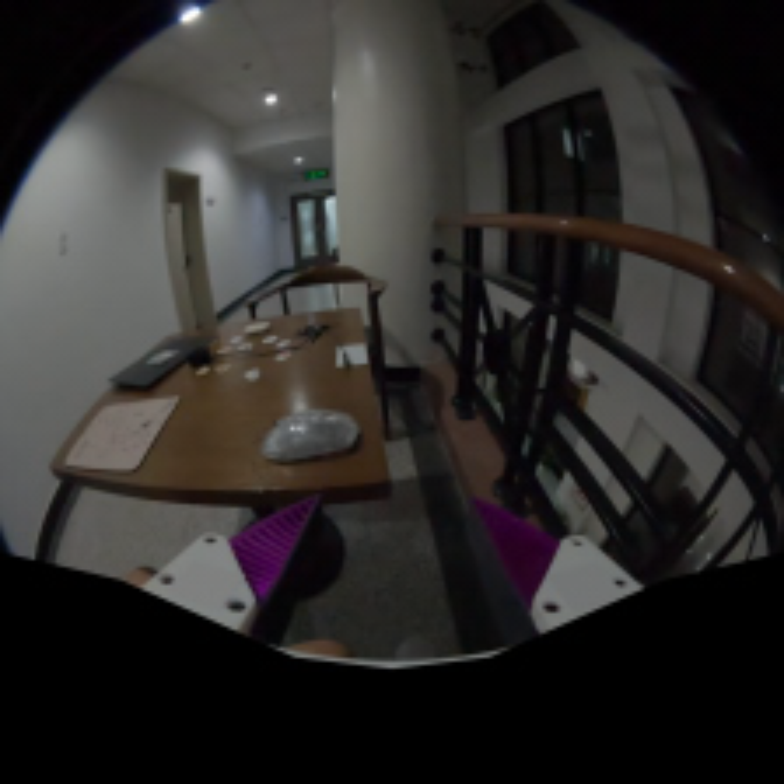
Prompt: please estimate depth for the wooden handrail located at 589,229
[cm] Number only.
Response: 38

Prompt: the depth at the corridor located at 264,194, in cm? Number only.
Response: 488

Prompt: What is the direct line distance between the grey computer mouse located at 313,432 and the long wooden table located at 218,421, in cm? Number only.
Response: 18

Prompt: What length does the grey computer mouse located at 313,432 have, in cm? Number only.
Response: 12

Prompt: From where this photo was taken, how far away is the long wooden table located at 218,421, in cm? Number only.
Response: 43

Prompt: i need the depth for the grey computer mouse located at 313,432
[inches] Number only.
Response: 15

